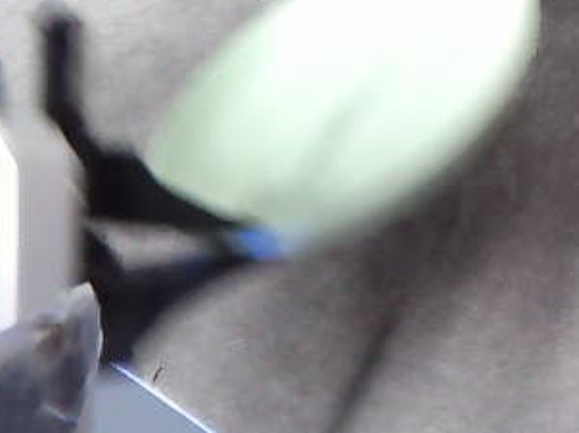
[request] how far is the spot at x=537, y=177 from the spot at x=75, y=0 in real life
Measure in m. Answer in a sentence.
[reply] I get 0.431 meters.
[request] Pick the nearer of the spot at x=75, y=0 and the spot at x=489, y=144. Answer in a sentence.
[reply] It looks like the spot at x=489, y=144 is nearer.
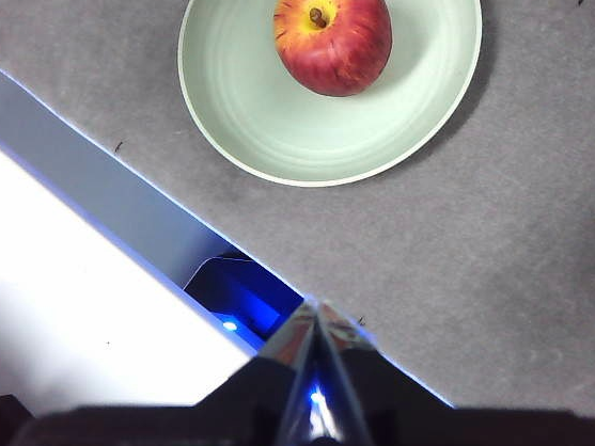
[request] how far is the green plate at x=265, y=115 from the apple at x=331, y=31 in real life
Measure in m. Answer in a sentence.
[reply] I get 0.089 meters.
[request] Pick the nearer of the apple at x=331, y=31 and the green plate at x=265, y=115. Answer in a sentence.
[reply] It looks like the apple is nearer.
